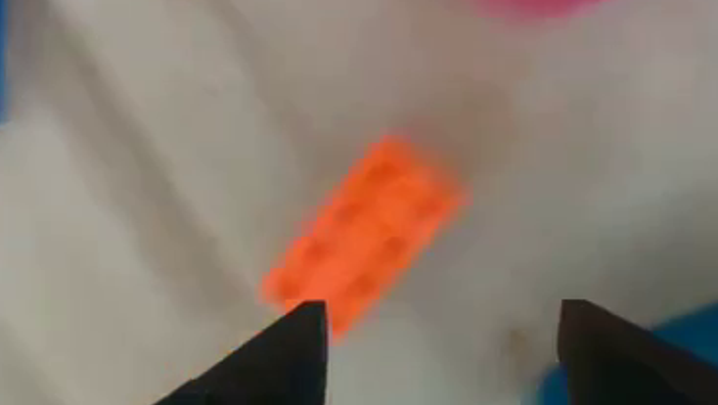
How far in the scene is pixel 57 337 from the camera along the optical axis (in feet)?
0.780

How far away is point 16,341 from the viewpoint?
0.792ft

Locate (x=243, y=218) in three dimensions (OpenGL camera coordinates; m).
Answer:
(-0.038, -0.005, -0.214)

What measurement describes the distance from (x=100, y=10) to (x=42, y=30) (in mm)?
22

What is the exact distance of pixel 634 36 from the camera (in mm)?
181

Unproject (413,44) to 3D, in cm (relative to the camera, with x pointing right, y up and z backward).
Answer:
(1.7, 4.8, -19.2)

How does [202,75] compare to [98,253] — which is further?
[98,253]

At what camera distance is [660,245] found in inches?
7.57

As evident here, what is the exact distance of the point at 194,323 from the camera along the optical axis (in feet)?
0.743

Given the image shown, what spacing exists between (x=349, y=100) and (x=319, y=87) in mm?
10

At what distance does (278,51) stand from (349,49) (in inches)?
0.88

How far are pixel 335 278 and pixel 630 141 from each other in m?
0.098

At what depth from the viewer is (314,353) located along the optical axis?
0.089m

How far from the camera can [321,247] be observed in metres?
0.192

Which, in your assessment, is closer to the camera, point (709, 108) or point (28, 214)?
point (709, 108)

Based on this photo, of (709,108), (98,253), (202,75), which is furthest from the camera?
(98,253)

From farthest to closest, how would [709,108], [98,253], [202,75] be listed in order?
[98,253] → [202,75] → [709,108]

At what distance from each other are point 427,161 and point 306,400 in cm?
12.2

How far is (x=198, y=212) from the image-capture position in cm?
21.6

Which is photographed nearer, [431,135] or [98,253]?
[431,135]

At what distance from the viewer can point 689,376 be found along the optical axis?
73 mm

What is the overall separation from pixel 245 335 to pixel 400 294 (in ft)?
0.189

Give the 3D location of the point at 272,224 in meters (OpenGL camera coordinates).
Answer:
(-0.028, -0.007, -0.213)
